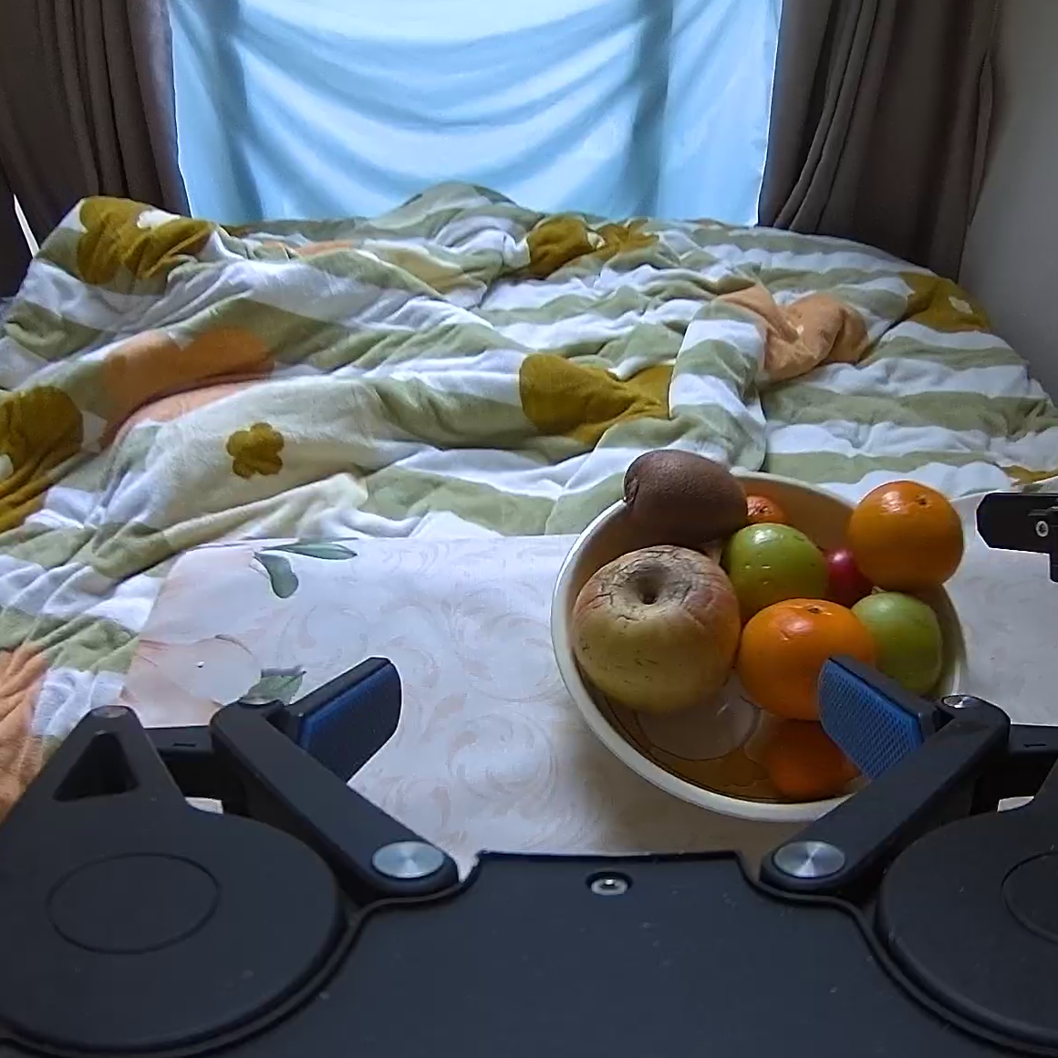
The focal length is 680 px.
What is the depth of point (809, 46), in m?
1.04
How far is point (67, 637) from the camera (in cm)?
49.0
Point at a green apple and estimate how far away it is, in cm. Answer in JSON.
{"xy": [774, 567], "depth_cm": 29.5}
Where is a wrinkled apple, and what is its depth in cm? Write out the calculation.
Position in the image: (656, 624)
Edges: (574, 646), (740, 616)
Apparent size = sqrt((740 - 574)**2 + (646 - 616)**2) = 169 px
True size ~ 6.7 cm
Depth = focal length * true size / apparent size = 680 * 6.7 / 169 = 27.0 cm
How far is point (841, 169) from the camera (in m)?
1.19
